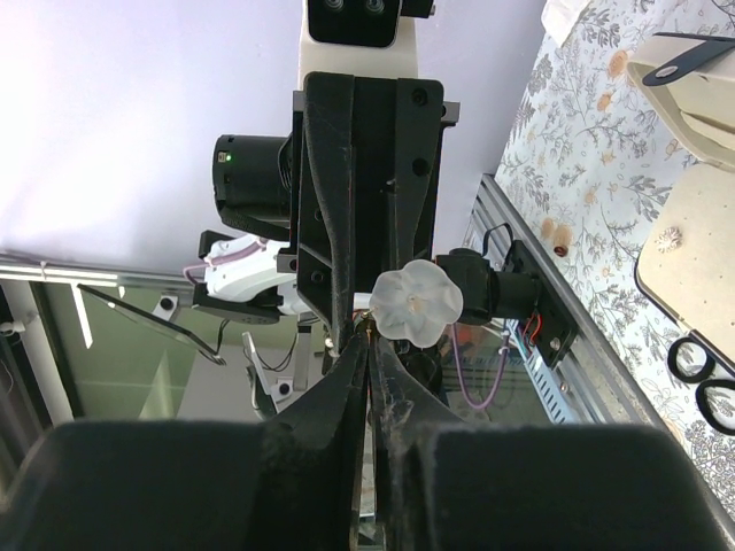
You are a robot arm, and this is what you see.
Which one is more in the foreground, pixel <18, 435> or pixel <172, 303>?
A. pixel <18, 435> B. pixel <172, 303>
B
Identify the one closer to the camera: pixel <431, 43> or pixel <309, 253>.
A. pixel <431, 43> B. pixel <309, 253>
B
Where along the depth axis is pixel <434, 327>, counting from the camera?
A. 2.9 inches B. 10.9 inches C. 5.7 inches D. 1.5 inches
C
